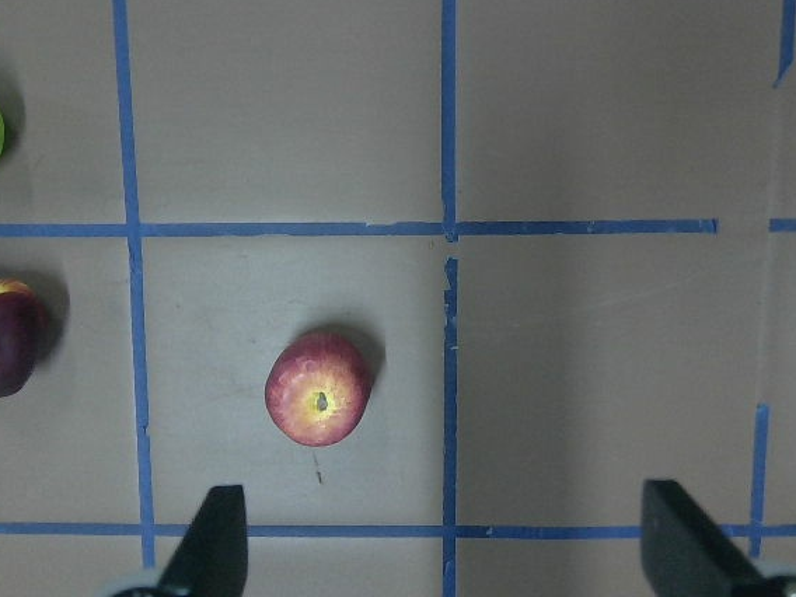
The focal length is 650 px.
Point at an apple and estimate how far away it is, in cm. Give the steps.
Pixel: (318, 387)
Opposite edges: (279, 428), (357, 351)
Apparent span = √((357 − 279)² + (428 − 351)²) = 110 px
Actual span ≈ 7.4 cm
Depth = focal length × actual span / apparent span = 650 × 7.4 / 110 = 43.7 cm
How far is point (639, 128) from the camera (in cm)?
47.6
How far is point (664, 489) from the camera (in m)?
0.136
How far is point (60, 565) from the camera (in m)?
0.523
